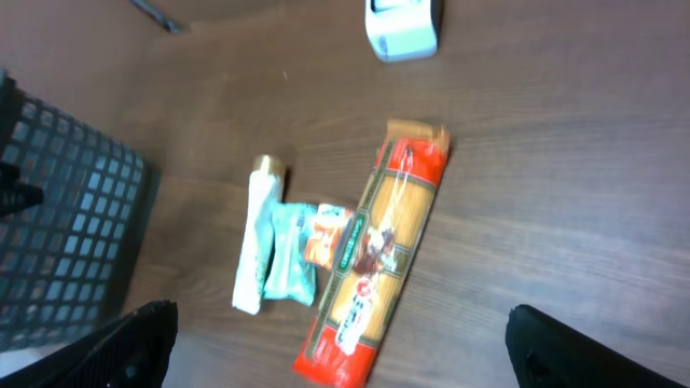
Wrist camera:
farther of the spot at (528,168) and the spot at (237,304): The spot at (237,304)
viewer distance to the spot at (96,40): 950 mm
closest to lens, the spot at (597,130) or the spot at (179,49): The spot at (597,130)
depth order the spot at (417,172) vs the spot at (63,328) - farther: The spot at (63,328)
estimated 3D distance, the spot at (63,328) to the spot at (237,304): 319 mm
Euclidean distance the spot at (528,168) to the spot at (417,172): 114 mm
